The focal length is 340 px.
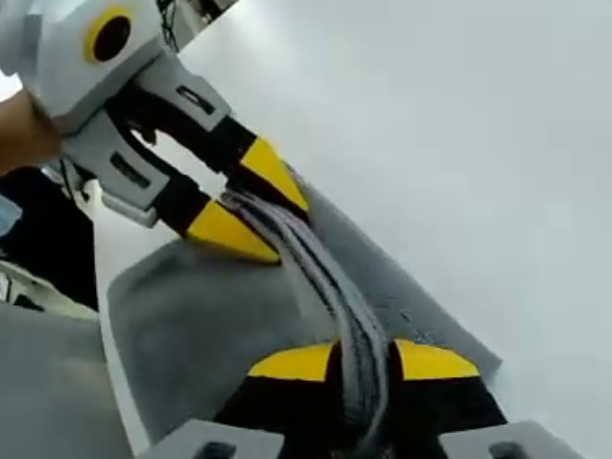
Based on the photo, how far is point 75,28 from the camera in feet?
0.345

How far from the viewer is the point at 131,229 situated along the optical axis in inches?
14.20

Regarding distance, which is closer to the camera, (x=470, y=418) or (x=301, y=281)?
(x=470, y=418)

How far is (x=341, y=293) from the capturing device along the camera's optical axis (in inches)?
5.20

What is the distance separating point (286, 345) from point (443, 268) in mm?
86

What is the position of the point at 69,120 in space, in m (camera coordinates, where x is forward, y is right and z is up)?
(0.134, -0.118, 0.048)

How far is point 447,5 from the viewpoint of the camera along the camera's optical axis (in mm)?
261

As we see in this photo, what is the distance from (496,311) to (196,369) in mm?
156

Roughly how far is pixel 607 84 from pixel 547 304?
155 mm

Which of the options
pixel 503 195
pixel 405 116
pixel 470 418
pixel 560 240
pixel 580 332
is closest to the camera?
pixel 470 418

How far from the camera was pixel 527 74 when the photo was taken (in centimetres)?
18.5

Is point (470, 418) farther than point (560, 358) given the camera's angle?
No

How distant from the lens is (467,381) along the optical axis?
0.257ft

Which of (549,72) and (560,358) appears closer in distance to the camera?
(560,358)

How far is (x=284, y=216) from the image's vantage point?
17.9 centimetres

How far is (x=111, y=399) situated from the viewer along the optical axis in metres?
0.270

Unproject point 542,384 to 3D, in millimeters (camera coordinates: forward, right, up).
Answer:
(115, 99, -72)

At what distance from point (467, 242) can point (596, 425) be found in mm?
117

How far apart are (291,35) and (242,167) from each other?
0.950ft

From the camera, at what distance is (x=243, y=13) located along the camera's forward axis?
1.762ft

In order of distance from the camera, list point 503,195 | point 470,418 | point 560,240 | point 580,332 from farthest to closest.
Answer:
point 503,195, point 560,240, point 580,332, point 470,418

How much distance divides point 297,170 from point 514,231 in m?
0.158

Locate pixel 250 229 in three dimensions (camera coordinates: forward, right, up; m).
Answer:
(0.176, -0.028, 0.000)
